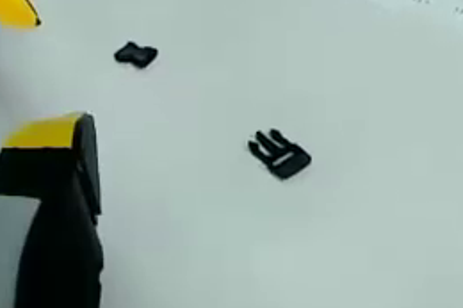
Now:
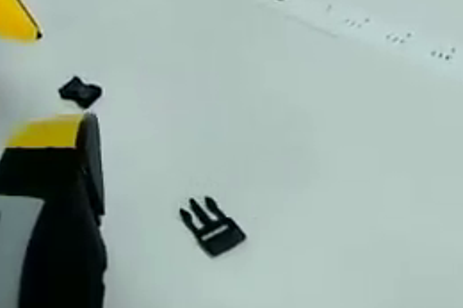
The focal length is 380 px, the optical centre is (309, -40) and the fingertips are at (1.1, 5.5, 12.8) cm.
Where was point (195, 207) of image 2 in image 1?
[261, 138]
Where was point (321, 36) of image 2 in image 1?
[348, 2]
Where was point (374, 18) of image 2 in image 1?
out of view
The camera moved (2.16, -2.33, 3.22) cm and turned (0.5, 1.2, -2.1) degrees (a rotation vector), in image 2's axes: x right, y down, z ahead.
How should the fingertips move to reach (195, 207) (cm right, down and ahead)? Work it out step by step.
Same point in image 1: (261, 138)
Lens distortion: too large to triangulate
Estimated depth: about 14.8 cm
Right of the camera: about -5.5 cm
Down from the camera: about 11.9 cm
Offset = (right, down, depth) - fingertips = (-5.5, 11.9, 14.8) - (1.1, 5.5, 12.8) = (-6.6, 6.4, 2.0) cm
Between the fingers? no
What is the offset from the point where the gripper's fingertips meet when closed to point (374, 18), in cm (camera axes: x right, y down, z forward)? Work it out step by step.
Same point in image 1: out of view, so can't triangulate
Estimated depth: about 35.3 cm
Right of the camera: about 6.2 cm
Down from the camera: about 5.5 cm
Offset = (right, down, depth) - fingertips = (6.2, 5.5, 35.3) - (1.1, 5.5, 12.8) = (5.1, 0.0, 22.5) cm
Between the fingers? no
